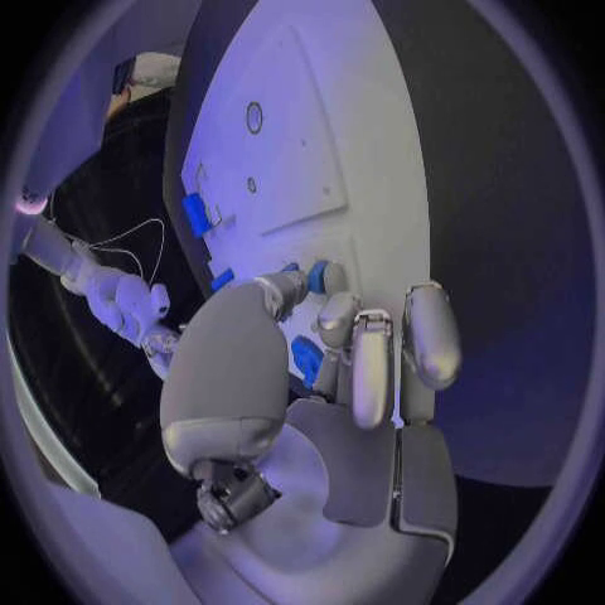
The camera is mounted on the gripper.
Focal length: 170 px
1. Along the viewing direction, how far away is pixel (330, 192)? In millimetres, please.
about 102 mm
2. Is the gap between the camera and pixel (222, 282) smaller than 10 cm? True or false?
false
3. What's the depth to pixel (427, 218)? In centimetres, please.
about 7.8 cm
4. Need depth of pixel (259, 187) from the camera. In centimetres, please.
about 13.8 cm
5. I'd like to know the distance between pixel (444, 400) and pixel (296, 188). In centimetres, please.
about 20.3 cm
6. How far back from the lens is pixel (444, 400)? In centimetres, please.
about 12.3 cm
